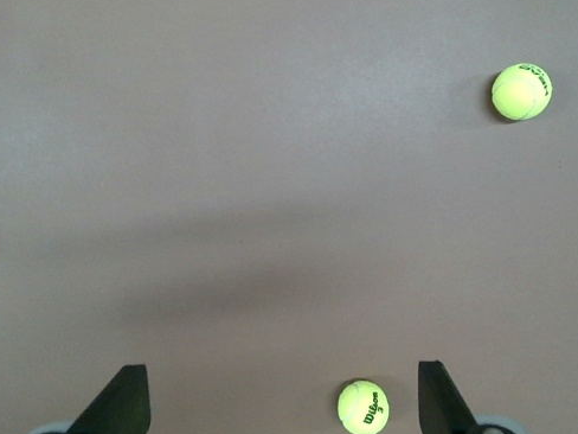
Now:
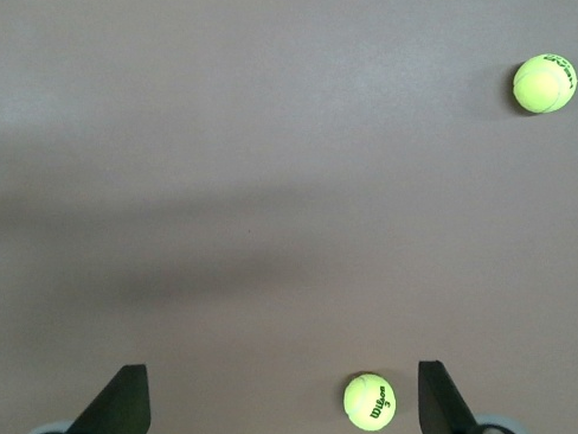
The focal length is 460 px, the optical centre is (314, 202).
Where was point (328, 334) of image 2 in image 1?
[321, 342]
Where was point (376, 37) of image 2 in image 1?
[358, 52]
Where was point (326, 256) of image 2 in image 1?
[316, 265]
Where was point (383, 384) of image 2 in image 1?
[375, 390]
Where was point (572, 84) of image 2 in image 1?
[547, 92]
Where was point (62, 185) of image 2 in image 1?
[58, 202]
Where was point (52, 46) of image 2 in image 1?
[48, 69]
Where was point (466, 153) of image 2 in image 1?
[449, 161]
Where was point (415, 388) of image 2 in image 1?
[412, 390]
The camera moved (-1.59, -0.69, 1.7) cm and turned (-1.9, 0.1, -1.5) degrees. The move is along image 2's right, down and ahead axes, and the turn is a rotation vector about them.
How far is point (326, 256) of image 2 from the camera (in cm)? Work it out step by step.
Same point in image 1: (316, 265)
Lens distortion: small
Without the rotation = (316, 265) rotated by (1.9, -0.1, 1.5) degrees = (314, 250)
Shift in x = 314 - 326 = -12 px
Pixels from centre = 314 - 314 = 0 px
Depth = (focal length * move right - pixels from centre * move ahead) / shift = (460 * (-1.59) - 0 * 1.7) / (-12) = (-731.4 - 0) / (-12) = -731.4 / (-12) = 60.9 cm
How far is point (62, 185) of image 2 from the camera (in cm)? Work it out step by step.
Same point in image 1: (58, 202)
Lens distortion: small
Without the rotation = (58, 202) rotated by (1.9, -0.1, 1.5) degrees = (57, 180)
Shift in x = 57 - 62 = -5 px, too small to triangulate
Estimated depth ~ 59.5 cm
